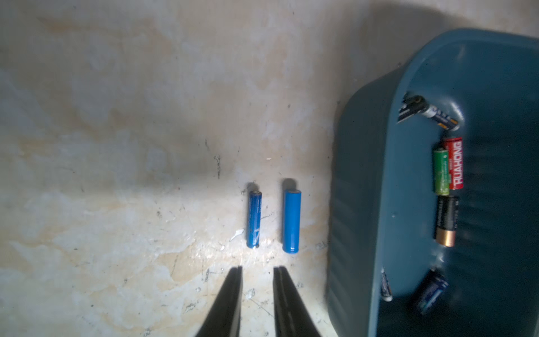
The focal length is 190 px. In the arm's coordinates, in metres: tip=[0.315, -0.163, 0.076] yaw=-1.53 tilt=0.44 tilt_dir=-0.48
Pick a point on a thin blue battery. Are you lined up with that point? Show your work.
Thin blue battery: pixel (254, 218)
Going straight down, the gripper lands at: (248, 231)
Offset right in the image: about 0.004 m
Offset up in the image: about 0.010 m
Image right, in the arm's axes = (cos(yaw), sin(yaw)) = (cos(-1.53), sin(-1.53)) = (0.041, -0.999)
Image up, in the arm's axes = (-sin(yaw), cos(yaw)) = (0.999, 0.041)
Move = offset right * image right + offset up * image up = 0.004 * (0.041, -0.999) + 0.010 * (0.999, 0.041) = (0.010, -0.004) m
New position = tip + move = (0.315, -0.163) + (0.010, -0.004) = (0.325, -0.167) m
Distance to move = sqrt(0.010^2 + (-0.004)^2) = 0.011 m
Lined up (within 0.02 m)? 0.011 < 0.02, so yes
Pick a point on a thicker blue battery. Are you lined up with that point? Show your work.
Thicker blue battery: pixel (291, 219)
Going straight down, the gripper lands at: (248, 231)
Offset right in the image: about 0.033 m
Offset up in the image: about 0.008 m
Image right, in the arm's axes = (cos(yaw), sin(yaw)) = (cos(-1.53), sin(-1.53)) = (0.041, -0.999)
Image up, in the arm's axes = (-sin(yaw), cos(yaw)) = (0.999, 0.041)
Move = offset right * image right + offset up * image up = 0.033 * (0.041, -0.999) + 0.008 * (0.999, 0.041) = (0.009, -0.033) m
New position = tip + move = (0.315, -0.163) + (0.009, -0.033) = (0.324, -0.196) m
Distance to move = sqrt(0.009^2 + (-0.033)^2) = 0.034 m
Lined up (within 0.02 m)? 0.034 >= 0.02, so no
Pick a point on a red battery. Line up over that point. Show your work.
Red battery: pixel (455, 163)
Going straight down, the gripper lands at: (248, 231)
Offset right in the image: about 0.194 m
Offset up in the image: about 0.046 m
Image right, in the arm's axes = (cos(yaw), sin(yaw)) = (cos(-1.53), sin(-1.53)) = (0.041, -0.999)
Image up, in the arm's axes = (-sin(yaw), cos(yaw)) = (0.999, 0.041)
Move = offset right * image right + offset up * image up = 0.194 * (0.041, -0.999) + 0.046 * (0.999, 0.041) = (0.054, -0.192) m
New position = tip + move = (0.315, -0.163) + (0.054, -0.192) = (0.369, -0.355) m
Distance to move = sqrt(0.054^2 + (-0.192)^2) = 0.199 m
Lined up to begin with (within 0.02 m)? 0.199 >= 0.02, so no
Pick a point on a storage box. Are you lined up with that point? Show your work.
Storage box: pixel (364, 174)
Going straight down, the gripper lands at: (248, 231)
Offset right in the image: about 0.067 m
Offset up in the image: about 0.044 m
Image right, in the arm's axes = (cos(yaw), sin(yaw)) = (cos(-1.53), sin(-1.53)) = (0.041, -0.999)
Image up, in the arm's axes = (-sin(yaw), cos(yaw)) = (0.999, 0.041)
Move = offset right * image right + offset up * image up = 0.067 * (0.041, -0.999) + 0.044 * (0.999, 0.041) = (0.047, -0.065) m
New position = tip + move = (0.315, -0.163) + (0.047, -0.065) = (0.362, -0.228) m
Distance to move = sqrt(0.047^2 + (-0.065)^2) = 0.080 m
Lined up (within 0.02 m)? 0.080 >= 0.02, so no
